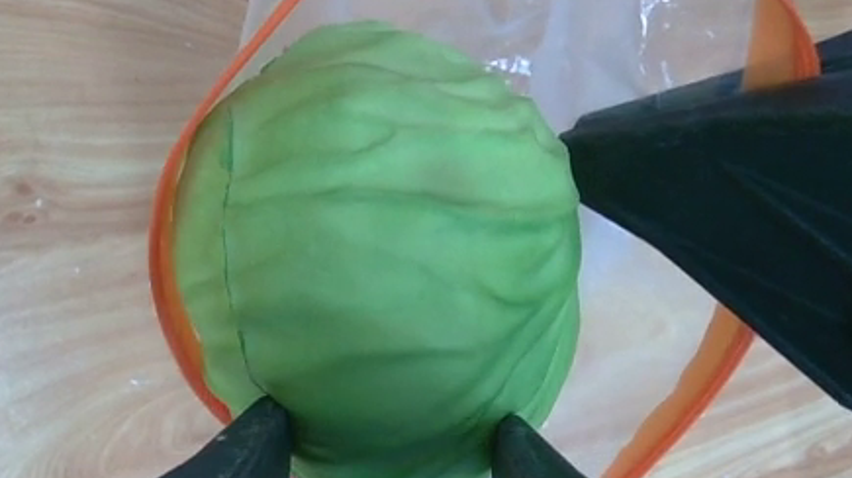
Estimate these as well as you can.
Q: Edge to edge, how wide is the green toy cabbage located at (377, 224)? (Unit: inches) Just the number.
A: 3.2
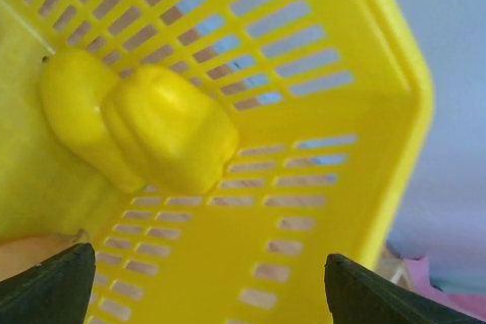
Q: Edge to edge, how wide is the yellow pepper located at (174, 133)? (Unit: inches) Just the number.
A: 3.7
